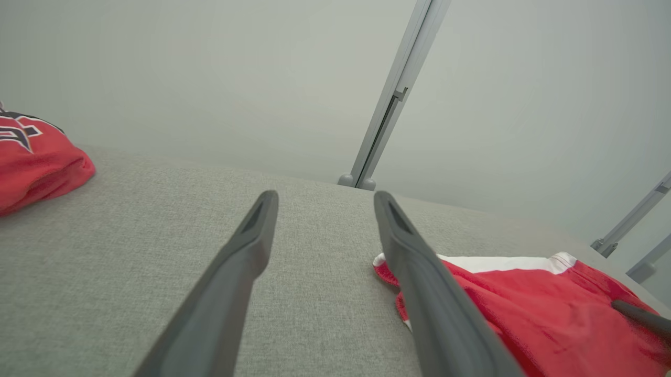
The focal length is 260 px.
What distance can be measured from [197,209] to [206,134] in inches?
16.01

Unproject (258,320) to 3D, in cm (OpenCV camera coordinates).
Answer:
(-5.5, 10.1, 18.3)

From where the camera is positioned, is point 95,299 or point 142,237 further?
point 142,237

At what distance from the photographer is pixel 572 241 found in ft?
1.60

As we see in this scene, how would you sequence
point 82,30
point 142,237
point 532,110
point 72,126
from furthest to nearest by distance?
1. point 532,110
2. point 72,126
3. point 82,30
4. point 142,237

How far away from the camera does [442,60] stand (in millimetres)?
584

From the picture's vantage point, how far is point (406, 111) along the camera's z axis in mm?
639

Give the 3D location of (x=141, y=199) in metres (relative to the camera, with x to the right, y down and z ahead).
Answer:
(-0.195, 0.018, 0.253)

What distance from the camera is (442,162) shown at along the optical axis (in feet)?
2.39

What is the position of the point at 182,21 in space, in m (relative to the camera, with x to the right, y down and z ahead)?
(-0.298, -0.313, 0.486)

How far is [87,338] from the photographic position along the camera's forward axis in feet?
0.47

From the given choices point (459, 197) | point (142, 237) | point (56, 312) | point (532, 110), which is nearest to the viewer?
point (56, 312)

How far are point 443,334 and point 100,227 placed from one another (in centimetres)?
27.2

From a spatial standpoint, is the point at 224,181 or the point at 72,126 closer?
the point at 224,181

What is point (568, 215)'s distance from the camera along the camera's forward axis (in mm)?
908

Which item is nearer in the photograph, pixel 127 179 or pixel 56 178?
pixel 56 178

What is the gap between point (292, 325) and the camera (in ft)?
0.61

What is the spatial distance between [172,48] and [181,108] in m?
0.12

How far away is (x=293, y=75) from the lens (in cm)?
56.2

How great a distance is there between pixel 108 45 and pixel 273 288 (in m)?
0.61

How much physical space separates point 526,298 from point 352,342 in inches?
7.85

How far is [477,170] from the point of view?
2.484ft

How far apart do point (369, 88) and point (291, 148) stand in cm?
24.0
